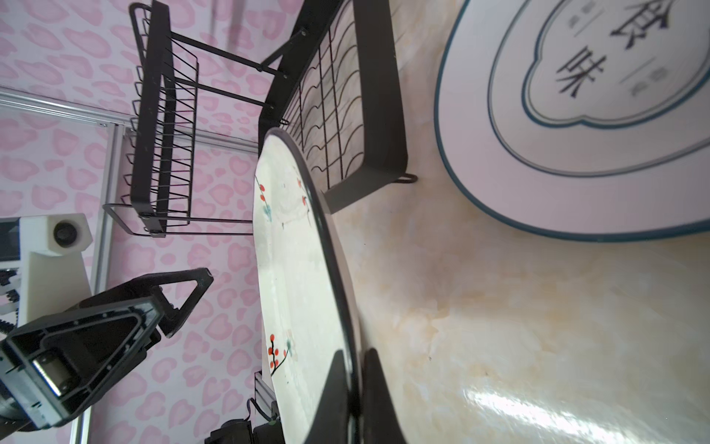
**Question:** Let me know the depth of point (580, 256). Give it in centimetres. Roughly is fine. Tell me briefly.
**Answer:** From the lens, point (580, 256) is about 15 centimetres away.

**Question:** Give an estimate of the distance between point (310, 193) and the plate @ (292, 268). Give it in centimetres. Roughly is fine. Tell me briefly.
**Answer:** The distance from point (310, 193) to the plate @ (292, 268) is 10 centimetres.

**Question:** What's the camera depth reading for the plate @ (292, 268)? Give it in centimetres. Roughly is fine. Tell me briefly.
**Answer:** The camera depth at the plate @ (292, 268) is 18 centimetres.

**Question:** What is the distance between the camera and point (539, 285)? Give it in centimetres. Roughly is fine. Tell me briefly.
**Answer:** Along the camera's viewing axis, point (539, 285) is 17 centimetres out.

**Question:** Point (310, 193) is how far from the camera? Give it in centimetres. Roughly is fine. Tell me briefly.
**Answer:** The distance between the lens and point (310, 193) is 9 centimetres.

